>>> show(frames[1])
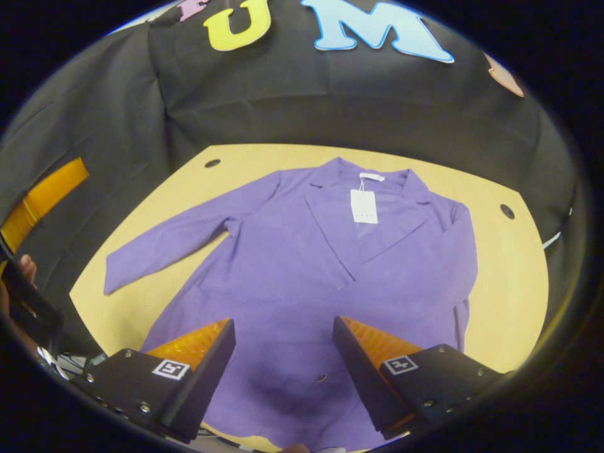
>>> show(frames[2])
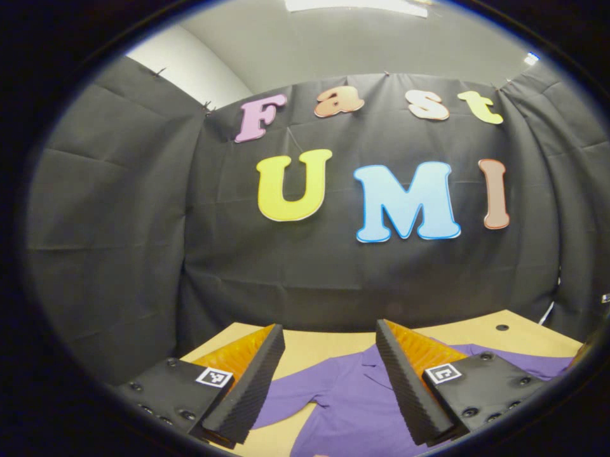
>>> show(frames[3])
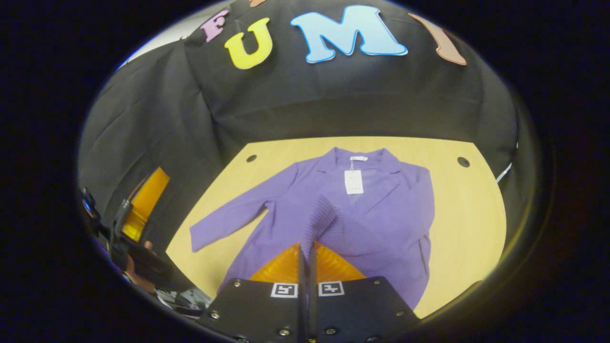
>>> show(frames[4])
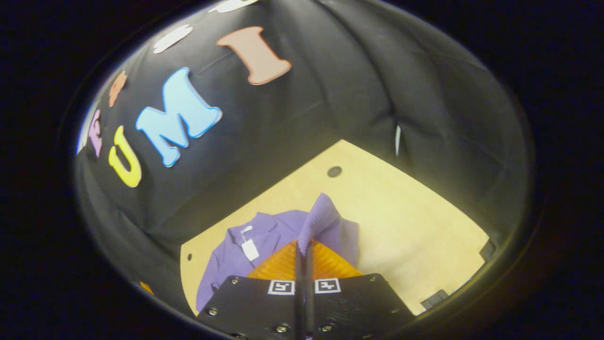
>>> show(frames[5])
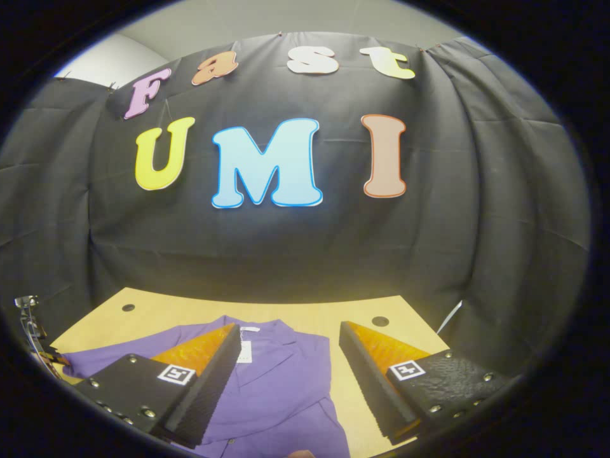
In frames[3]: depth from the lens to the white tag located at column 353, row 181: ~38.5 cm
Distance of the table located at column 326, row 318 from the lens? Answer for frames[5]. ~54.6 cm
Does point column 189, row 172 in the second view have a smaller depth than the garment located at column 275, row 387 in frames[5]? no
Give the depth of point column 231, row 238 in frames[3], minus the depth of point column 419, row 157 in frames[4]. -20.0 cm
